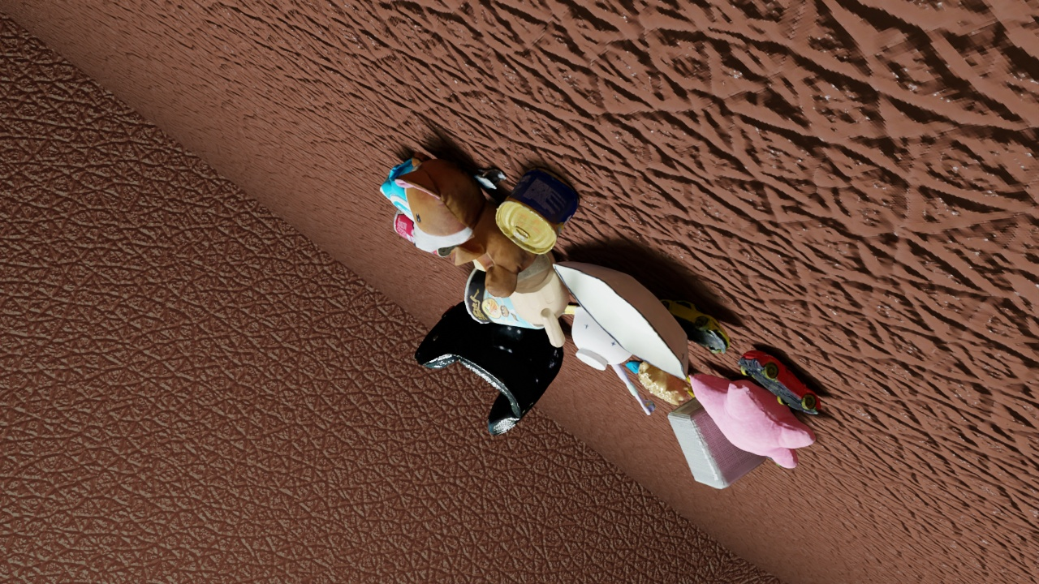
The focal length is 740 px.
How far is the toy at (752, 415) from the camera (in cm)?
97.2
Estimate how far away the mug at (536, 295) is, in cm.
103.6
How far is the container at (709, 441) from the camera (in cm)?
111.3
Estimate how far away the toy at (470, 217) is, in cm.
93.3
